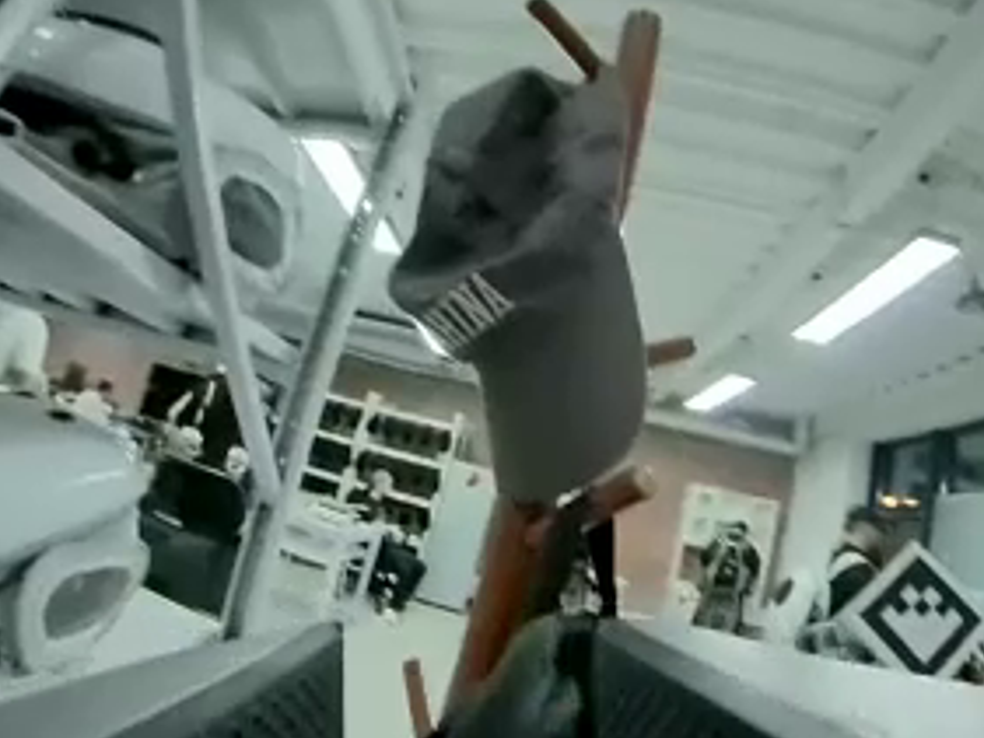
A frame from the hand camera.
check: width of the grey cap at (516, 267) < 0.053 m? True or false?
False

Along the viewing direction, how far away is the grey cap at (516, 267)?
0.256 m

